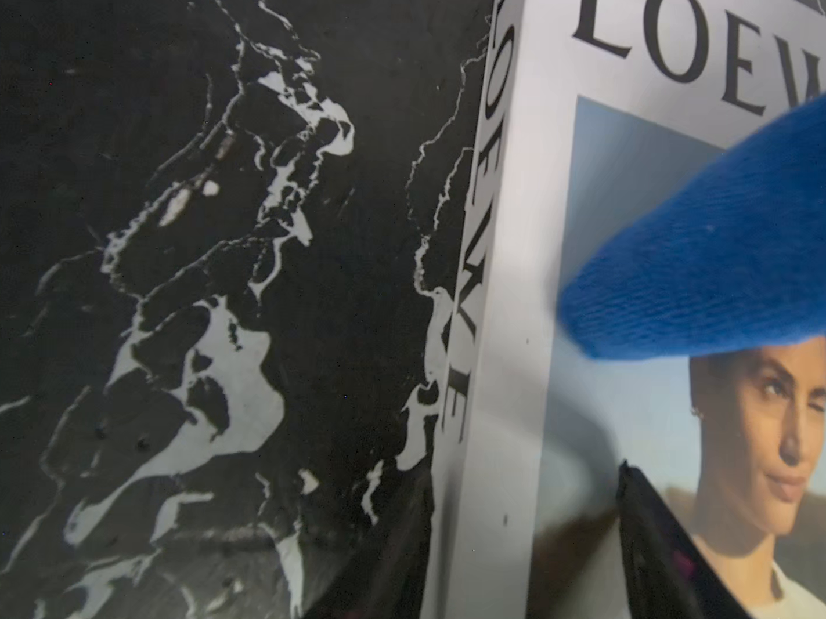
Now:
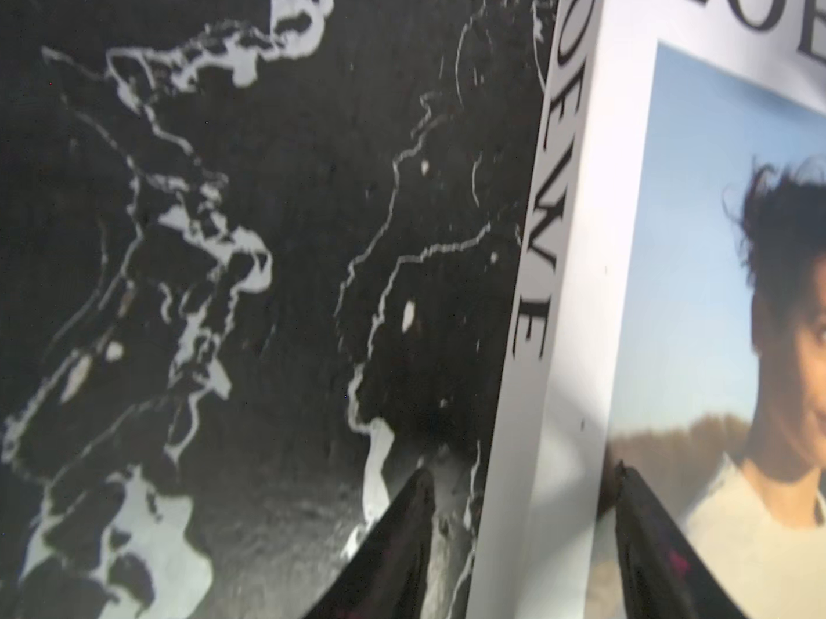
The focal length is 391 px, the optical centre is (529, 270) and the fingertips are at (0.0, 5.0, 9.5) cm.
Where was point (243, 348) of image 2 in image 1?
[324, 204]
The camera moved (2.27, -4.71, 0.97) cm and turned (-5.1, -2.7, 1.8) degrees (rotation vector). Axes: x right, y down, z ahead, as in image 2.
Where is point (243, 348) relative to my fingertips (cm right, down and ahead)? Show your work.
In image 1: (324, 204)
Lens distortion: small
Corrected for the turn = (324, 204) rotated by (5.1, 2.7, -1.8) degrees = (341, 176)
Parallax in y = 176 - 348 = -172 px
Pixels from centre = 176 - 270 = -94 px
Depth = (focal length × move down - pixels from centre × move ahead) / parallax = (391 × (-4.71) - (-94) × 0.97) / (-172) = (-1841.61 - (-91.18)) / (-172) = -1750.43 / (-172) = 10.2 cm
Right of the camera = (x - centre x) × depth / focal length = (243 - 529) × 10.2 / 391 = -7.5 cm
Down from the camera = (y - centre y) × depth / focal length = (348 - 270) × 10.2 / 391 = 2.0 cm
From the fingertips = (right, down, depth) - fingertips = (-7.5, 2.0, 10.2) - (0.0, 5.0, 9.5) = (-7.5, -3.0, 0.7) cm
Between the fingers? no
